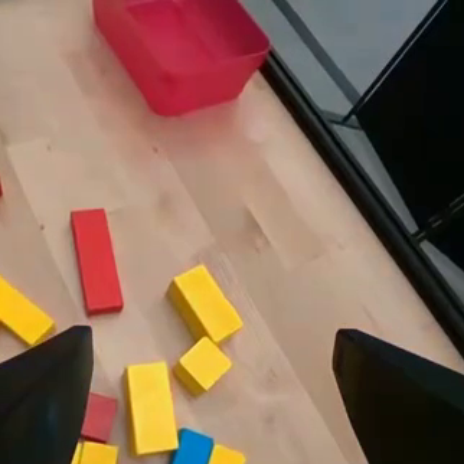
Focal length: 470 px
the yellow block located at (152, 415) width across (cm)	3
the yellow block located at (152, 415) major axis length (cm)	6
camera depth of the yellow block located at (152, 415) (cm)	32
